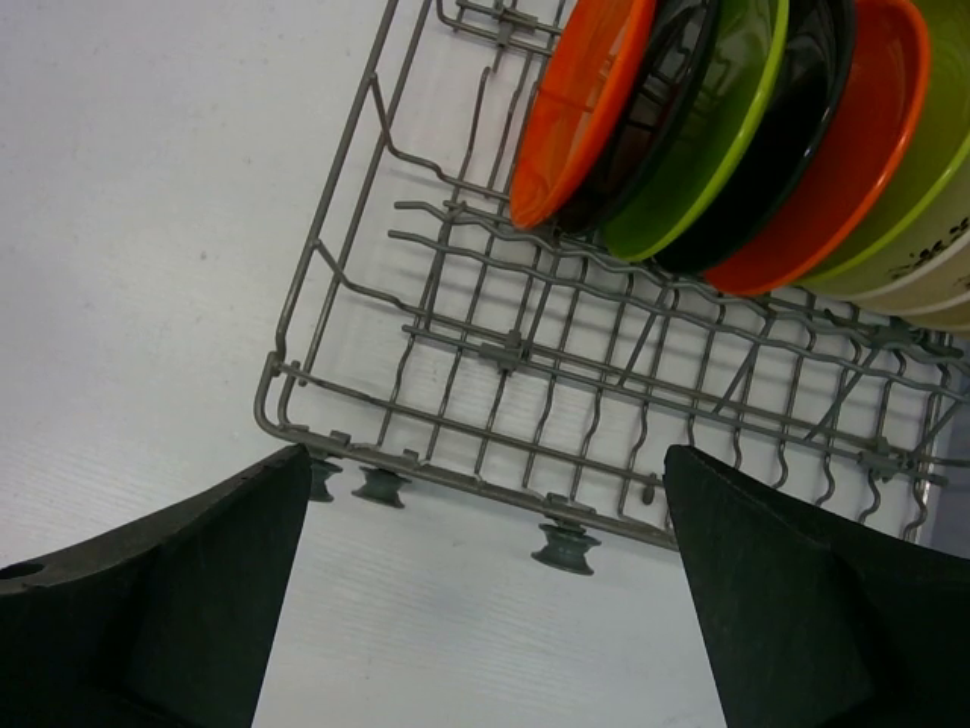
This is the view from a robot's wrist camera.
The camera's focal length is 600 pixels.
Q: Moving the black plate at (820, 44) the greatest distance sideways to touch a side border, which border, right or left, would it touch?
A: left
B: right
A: A
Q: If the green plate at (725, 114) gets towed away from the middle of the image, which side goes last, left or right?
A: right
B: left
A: B
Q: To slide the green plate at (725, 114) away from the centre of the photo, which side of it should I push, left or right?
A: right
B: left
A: B
